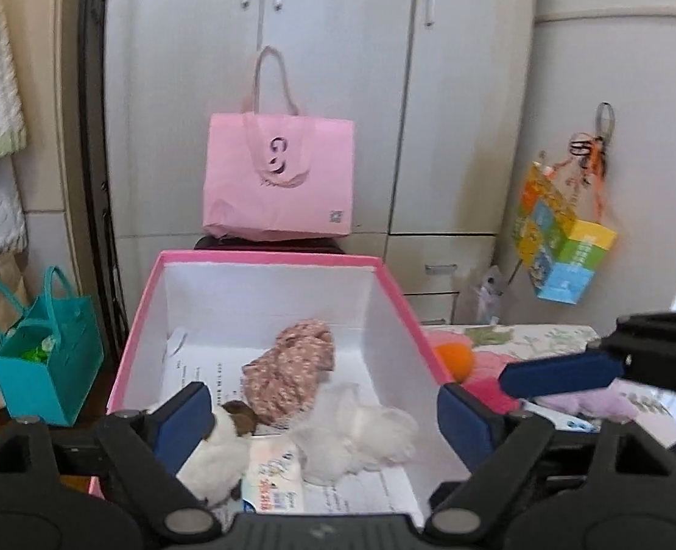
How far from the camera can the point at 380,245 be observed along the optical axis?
3.927 ft

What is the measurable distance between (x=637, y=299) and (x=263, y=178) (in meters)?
0.79

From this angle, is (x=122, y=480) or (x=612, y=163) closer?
(x=122, y=480)

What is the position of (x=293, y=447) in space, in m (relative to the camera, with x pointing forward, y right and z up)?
(0.314, -0.032, -0.125)

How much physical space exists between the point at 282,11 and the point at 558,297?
850 mm

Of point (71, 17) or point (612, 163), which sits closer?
point (612, 163)

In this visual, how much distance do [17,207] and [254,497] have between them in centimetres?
114.0

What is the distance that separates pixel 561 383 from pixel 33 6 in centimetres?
126.1

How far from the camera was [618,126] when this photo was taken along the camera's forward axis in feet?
2.53

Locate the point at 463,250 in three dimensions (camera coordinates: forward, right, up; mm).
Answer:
(1265, 359, 71)

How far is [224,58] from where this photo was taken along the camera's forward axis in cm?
89.7

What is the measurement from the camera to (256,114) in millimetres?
925

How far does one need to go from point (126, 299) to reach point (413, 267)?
787mm

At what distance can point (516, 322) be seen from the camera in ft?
3.87

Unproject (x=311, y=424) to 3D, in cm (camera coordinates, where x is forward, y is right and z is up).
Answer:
(31.4, -1.9, -10.7)

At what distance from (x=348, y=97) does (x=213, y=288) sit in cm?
73.9

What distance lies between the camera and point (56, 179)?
1023 mm

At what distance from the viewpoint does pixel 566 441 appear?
0.269 feet

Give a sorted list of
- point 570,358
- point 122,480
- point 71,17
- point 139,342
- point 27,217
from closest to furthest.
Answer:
point 122,480 < point 570,358 < point 139,342 < point 71,17 < point 27,217

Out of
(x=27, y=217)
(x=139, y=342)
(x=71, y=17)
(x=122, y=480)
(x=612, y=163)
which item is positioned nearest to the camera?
(x=122, y=480)

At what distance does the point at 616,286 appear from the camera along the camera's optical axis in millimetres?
785

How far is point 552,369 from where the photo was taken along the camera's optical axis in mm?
179

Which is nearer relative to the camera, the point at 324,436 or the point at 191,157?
the point at 324,436
